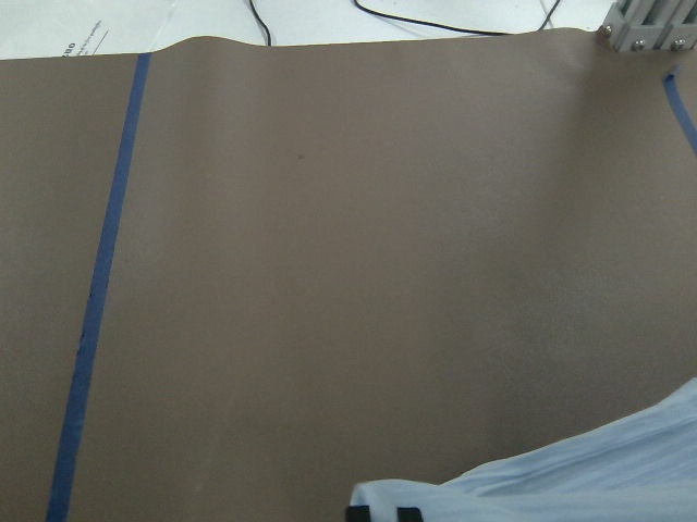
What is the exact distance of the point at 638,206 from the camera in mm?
326

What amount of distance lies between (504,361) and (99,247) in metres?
0.248

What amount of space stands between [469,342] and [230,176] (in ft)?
0.611

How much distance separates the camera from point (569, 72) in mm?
388

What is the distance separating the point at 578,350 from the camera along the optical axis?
0.277 metres

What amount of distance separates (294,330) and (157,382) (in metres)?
0.077

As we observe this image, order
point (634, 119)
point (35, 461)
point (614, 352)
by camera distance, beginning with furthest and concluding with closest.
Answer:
point (634, 119) > point (614, 352) > point (35, 461)

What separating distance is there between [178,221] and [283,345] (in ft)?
0.359

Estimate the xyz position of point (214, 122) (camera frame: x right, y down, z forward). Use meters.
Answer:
(-0.096, -0.101, 0.361)

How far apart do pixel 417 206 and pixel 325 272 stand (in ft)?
0.250

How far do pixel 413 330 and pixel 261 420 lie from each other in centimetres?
9.4

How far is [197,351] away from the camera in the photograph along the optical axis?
27.7 centimetres

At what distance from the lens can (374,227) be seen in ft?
1.042

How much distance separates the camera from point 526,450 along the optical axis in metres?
0.249

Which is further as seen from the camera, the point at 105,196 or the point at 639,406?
the point at 105,196

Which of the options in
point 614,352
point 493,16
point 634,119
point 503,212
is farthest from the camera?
point 493,16

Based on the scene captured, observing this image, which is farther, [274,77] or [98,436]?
[274,77]

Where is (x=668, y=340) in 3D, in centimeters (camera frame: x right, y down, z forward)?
(17.6, 4.3, 27.9)

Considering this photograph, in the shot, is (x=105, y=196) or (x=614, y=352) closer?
(x=614, y=352)

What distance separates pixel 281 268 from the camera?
0.994ft

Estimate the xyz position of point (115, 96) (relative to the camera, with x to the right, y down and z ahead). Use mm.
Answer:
(-173, -125, 375)

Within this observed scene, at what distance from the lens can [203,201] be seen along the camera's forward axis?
327mm

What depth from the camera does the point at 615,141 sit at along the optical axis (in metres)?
0.354
